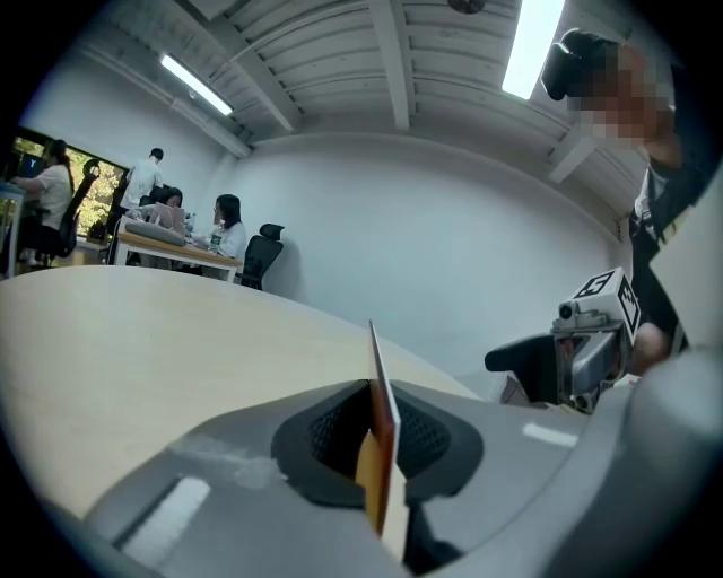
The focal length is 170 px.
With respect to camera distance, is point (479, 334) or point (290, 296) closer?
point (479, 334)

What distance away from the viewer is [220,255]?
91.6cm

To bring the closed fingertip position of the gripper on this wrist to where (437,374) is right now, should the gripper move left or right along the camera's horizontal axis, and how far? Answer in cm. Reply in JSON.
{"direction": "right", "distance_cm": 19.9}

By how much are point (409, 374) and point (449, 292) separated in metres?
1.16

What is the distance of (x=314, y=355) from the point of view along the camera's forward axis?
1.041 feet

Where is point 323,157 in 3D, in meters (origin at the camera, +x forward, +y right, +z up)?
(1.732, -0.528, 1.694)

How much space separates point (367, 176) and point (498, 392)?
8.085ft

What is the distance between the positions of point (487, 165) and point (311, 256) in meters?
2.08

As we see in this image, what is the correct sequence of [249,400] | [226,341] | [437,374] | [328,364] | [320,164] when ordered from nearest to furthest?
[249,400] → [226,341] → [328,364] → [437,374] → [320,164]

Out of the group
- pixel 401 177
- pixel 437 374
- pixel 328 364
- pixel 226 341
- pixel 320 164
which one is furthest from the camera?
pixel 320 164

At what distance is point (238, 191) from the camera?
6.867 feet

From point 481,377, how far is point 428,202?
1666 millimetres

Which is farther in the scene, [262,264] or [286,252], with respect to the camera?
[286,252]

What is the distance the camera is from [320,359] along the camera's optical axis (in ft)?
1.01

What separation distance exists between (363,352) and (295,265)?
1570mm

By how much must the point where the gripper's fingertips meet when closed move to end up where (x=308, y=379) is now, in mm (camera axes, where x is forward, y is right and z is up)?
(124, -94, -74)

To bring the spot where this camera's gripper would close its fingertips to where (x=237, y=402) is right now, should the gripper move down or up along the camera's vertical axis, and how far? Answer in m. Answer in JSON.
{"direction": "down", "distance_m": 0.059}

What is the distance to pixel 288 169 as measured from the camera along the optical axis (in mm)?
1855

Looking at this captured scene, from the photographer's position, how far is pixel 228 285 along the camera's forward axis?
1.587 ft

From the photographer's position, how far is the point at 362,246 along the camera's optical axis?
1.56m

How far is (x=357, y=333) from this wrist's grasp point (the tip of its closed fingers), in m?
0.48

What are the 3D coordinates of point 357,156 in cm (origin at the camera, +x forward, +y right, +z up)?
(162.5, -10.4, 157.9)

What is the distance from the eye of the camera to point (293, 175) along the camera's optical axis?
5.987 ft

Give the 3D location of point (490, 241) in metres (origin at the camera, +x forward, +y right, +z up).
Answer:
(1.289, 1.101, 0.484)

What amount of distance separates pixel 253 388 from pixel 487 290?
162.3 cm

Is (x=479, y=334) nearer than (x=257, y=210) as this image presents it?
Yes

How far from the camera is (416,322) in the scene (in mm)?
1420
